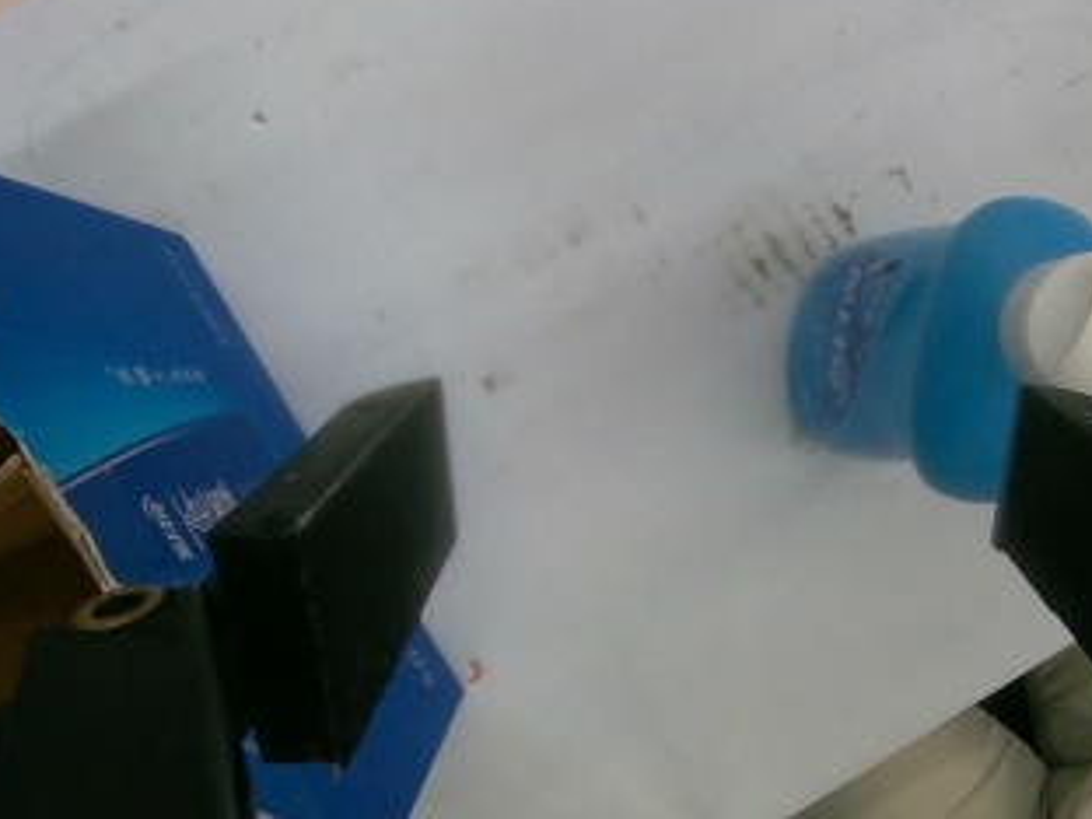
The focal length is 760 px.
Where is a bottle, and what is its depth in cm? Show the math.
Pixel: (988, 302)
Endpoints: (917, 471), (1025, 197)
Size in pixels = sqrt((1025 - 917)^2 + (471 - 197)^2) = 295 px
Real size ≈ 7.8 cm
Distance from the camera = focal length * real size / size in pixels = 760 * 7.8 / 295 = 20.1 cm
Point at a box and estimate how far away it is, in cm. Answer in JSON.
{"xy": [103, 425], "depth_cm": 21.5}
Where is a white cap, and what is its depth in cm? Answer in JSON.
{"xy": [1079, 316], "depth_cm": 16.4}
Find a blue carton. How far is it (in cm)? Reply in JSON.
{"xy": [124, 379], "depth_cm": 23.5}
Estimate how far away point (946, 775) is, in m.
0.527
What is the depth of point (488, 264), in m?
0.345
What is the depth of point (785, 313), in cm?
35.5
